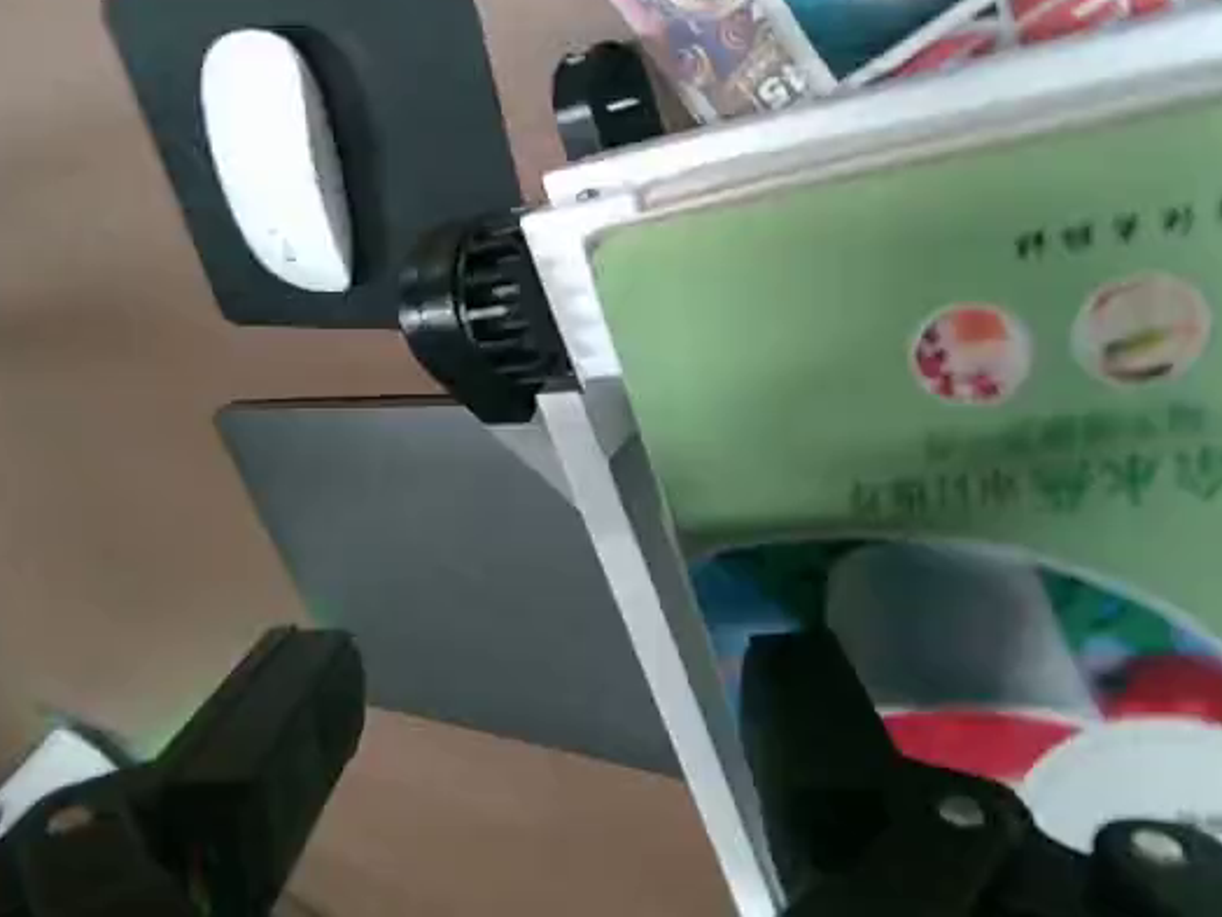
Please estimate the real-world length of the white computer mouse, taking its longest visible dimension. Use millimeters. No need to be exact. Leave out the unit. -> 110
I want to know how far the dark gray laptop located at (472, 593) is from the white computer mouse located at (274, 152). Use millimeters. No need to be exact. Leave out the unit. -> 235
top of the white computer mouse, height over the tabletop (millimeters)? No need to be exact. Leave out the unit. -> 25
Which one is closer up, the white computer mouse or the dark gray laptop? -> white computer mouse
